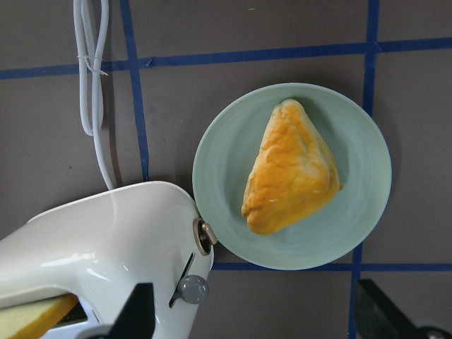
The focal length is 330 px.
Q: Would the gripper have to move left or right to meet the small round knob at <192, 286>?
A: left
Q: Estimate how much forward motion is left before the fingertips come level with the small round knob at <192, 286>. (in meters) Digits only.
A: 0.086
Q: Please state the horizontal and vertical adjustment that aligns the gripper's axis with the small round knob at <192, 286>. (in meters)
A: 0.039 to the left and 0.038 down
